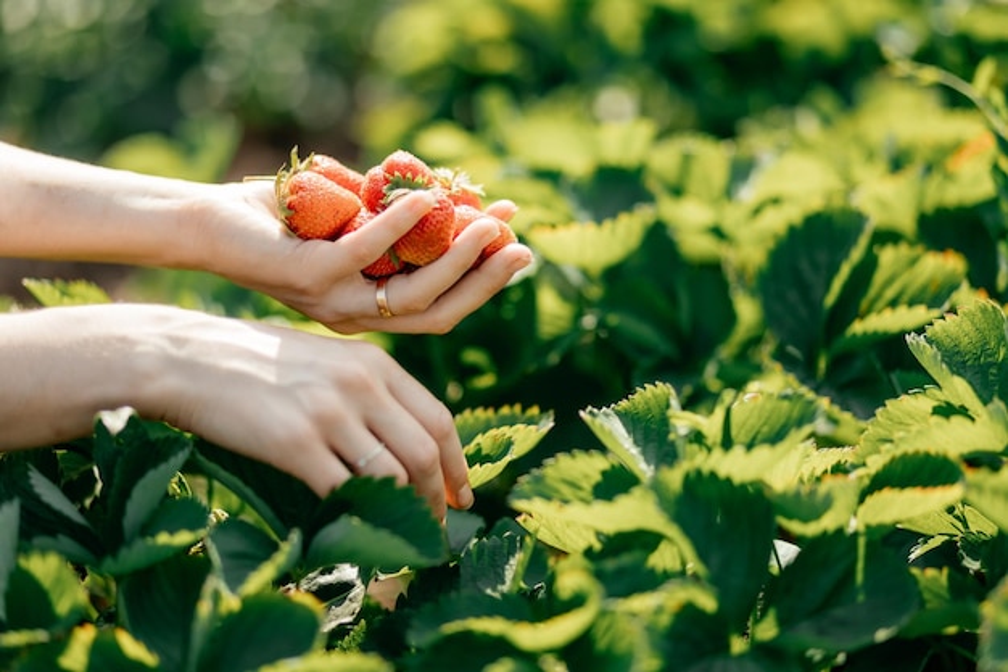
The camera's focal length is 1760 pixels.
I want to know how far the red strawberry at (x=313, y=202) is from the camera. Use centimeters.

That's 84.6 cm.

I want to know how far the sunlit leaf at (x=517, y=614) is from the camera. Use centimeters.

That's 73.6 cm.

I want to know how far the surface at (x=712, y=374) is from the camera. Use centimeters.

That's 97.9 cm.

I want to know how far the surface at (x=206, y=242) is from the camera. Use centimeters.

That's 88.2 cm.

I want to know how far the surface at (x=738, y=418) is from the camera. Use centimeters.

That's 77.2 cm.

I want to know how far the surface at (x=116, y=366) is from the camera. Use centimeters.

That's 78.4 cm.

